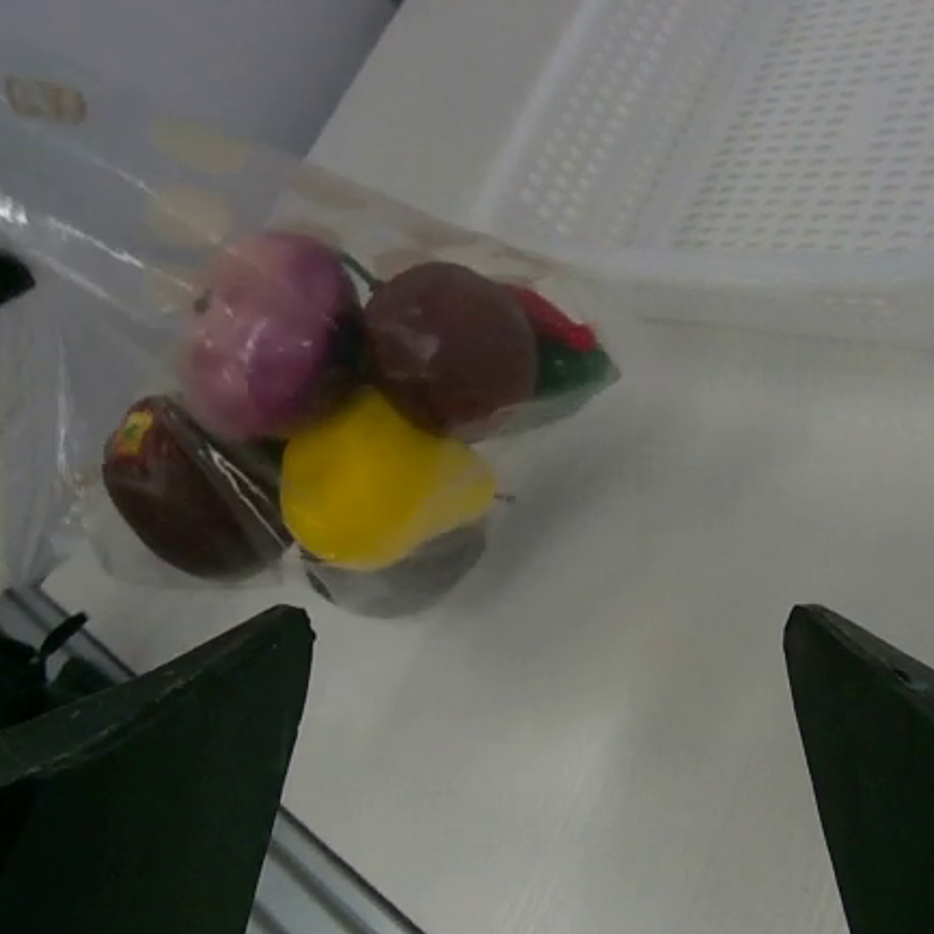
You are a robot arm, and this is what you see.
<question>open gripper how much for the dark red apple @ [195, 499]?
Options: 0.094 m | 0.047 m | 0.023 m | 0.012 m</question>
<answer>0.047 m</answer>
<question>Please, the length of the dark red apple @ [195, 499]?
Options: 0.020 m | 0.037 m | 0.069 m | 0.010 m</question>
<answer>0.069 m</answer>
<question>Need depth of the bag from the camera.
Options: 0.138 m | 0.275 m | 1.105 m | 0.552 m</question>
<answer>0.275 m</answer>
